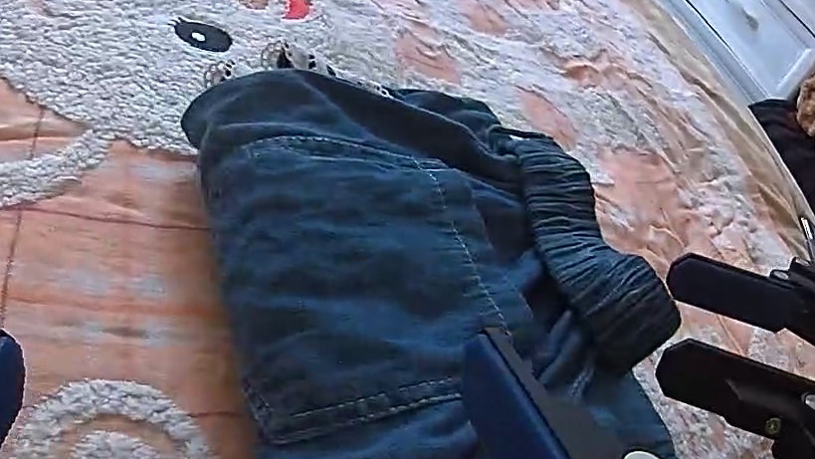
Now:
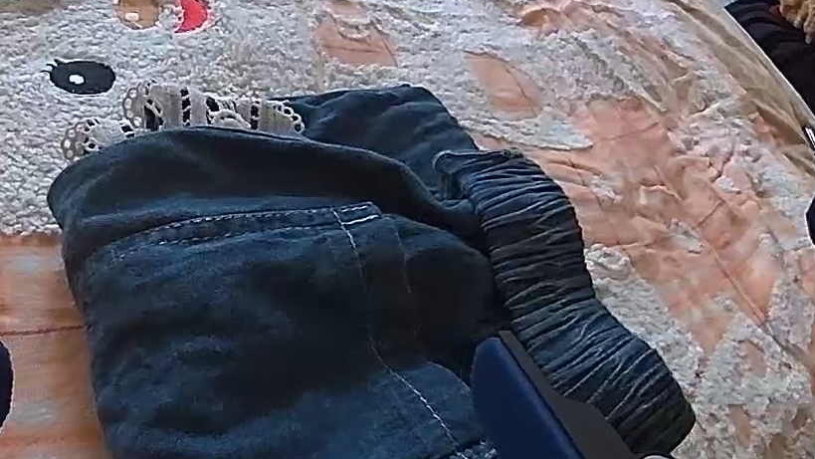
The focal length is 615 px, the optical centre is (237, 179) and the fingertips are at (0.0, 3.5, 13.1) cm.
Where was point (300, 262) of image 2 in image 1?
[395, 183]
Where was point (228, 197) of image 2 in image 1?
[340, 130]
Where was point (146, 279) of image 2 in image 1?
[277, 172]
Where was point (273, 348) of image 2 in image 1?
[375, 240]
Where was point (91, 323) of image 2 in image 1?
[219, 208]
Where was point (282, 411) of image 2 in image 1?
[382, 289]
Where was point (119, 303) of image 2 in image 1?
[253, 188]
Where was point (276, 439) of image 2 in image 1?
[378, 311]
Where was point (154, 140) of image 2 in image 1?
[287, 74]
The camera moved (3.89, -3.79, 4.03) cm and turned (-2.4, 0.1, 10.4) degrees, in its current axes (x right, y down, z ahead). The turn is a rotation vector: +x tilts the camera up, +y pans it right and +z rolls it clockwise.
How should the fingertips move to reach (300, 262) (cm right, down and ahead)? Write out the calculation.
Same point in image 1: (395, 183)
Lens distortion: small
Corrected for the turn = (395, 183) rotated by (2.4, -0.1, -10.4) degrees = (390, 129)
Shift in y = 129 - 262 = -133 px
Pixels from centre = 129 - 179 = -50 px
Depth = (focal length * move down - pixels from centre * move ahead) / shift = (615 * (-3.79) - (-50) * 4.03) / (-133) = (-2330.85 - (-201.5)) / (-133) = -2129.35 / (-133) = 16.0 cm
Right of the camera = (x - centre x) * depth / focal length = (300 - 237) * 16.0 / 615 = 1.6 cm
Down from the camera = (y - centre y) * depth / focal length = (262 - 179) * 16.0 / 615 = 2.2 cm
From the fingertips = (right, down, depth) - fingertips = (1.6, 2.2, 16.0) - (0.0, 3.5, 13.1) = (1.6, -1.3, 2.9) cm
Would closing now pinch that exact spot? no
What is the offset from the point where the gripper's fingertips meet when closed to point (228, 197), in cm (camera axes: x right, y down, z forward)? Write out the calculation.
Same point in image 1: (340, 130)
Lens distortion: small
Corrected for the turn = (340, 130) rotated by (2.4, -0.1, -10.4) degrees = (326, 86)
Shift in y = 86 - 197 = -111 px
Pixels from centre = 86 - 179 = -93 px
Depth = (focal length * move down - pixels from centre * move ahead) / shift = (615 * (-3.79) - (-93) * 4.03) / (-111) = (-2330.85 - (-374.79)) / (-111) = -1956.06 / (-111) = 17.6 cm
Right of the camera = (x - centre x) * depth / focal length = (228 - 237) * 17.6 / 615 = -0.3 cm
Down from the camera = (y - centre y) * depth / focal length = (197 - 179) * 17.6 / 615 = 0.5 cm
From the fingertips = (right, down, depth) - fingertips = (-0.3, 0.5, 17.6) - (0.0, 3.5, 13.1) = (-0.3, -3.0, 4.5) cm
Would closing now pinch that exact spot? no
